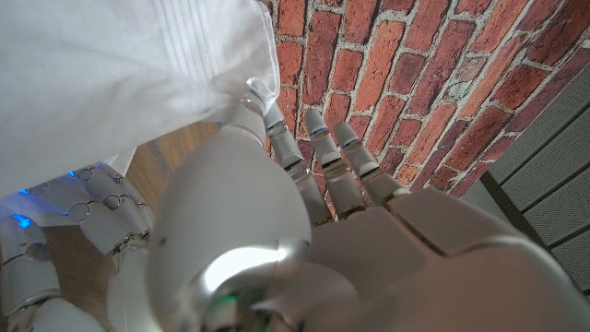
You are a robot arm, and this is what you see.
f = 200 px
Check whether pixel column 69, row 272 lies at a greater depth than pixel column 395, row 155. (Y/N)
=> N
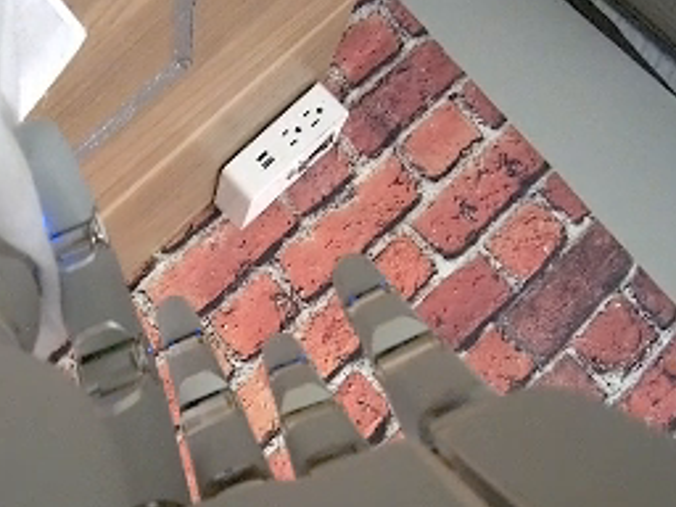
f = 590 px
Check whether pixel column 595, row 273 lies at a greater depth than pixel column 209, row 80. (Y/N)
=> Y
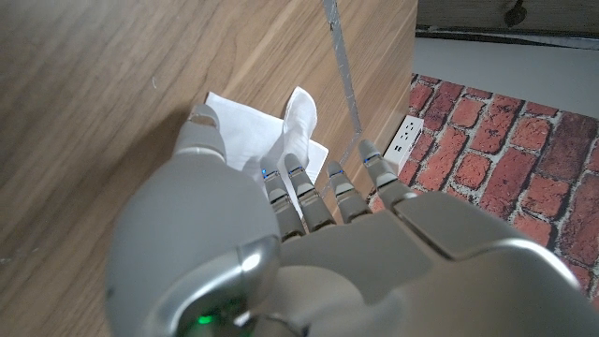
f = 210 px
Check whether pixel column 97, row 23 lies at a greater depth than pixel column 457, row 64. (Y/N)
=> N
